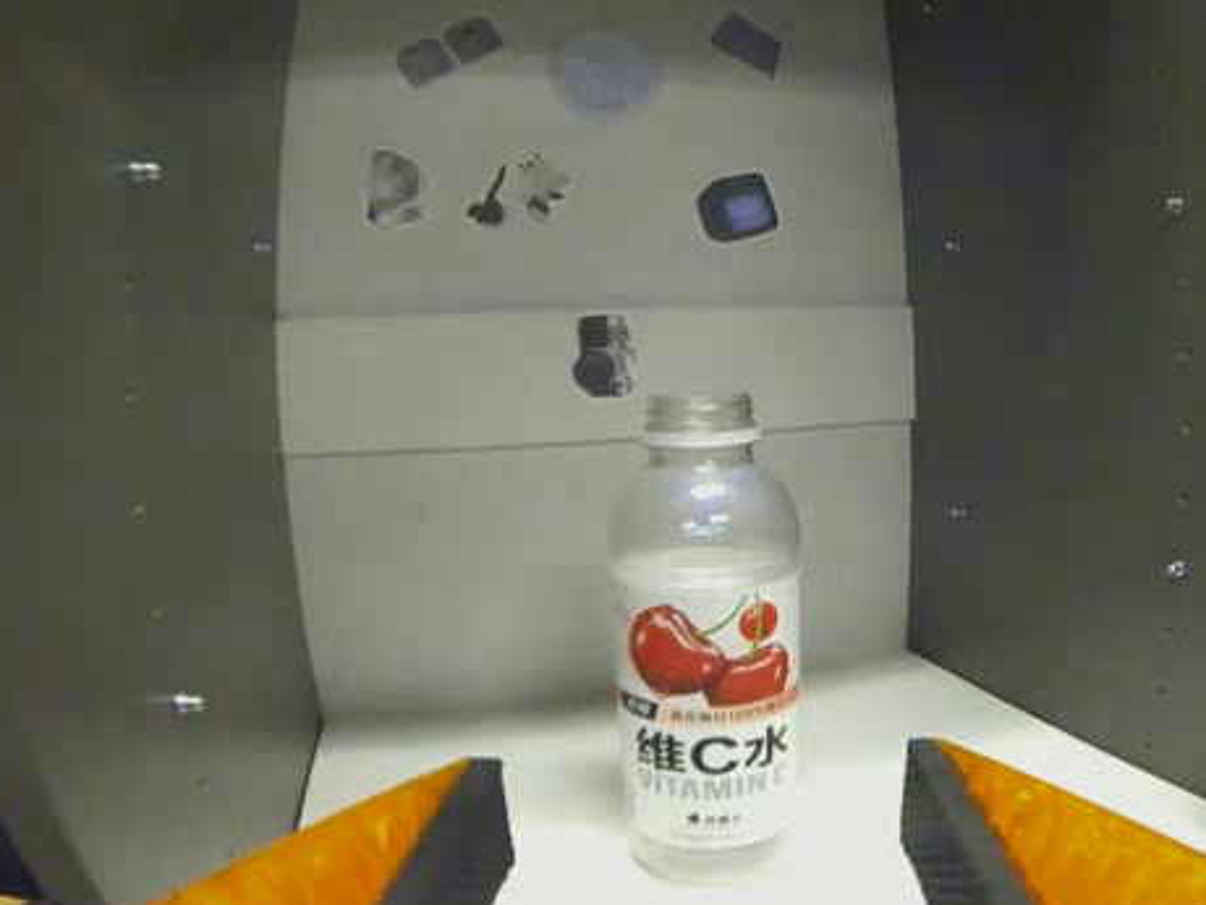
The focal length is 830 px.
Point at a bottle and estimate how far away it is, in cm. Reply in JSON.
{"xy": [707, 668], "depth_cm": 24.9}
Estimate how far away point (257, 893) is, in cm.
8.7
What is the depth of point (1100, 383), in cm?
33.9
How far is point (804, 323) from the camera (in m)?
0.47
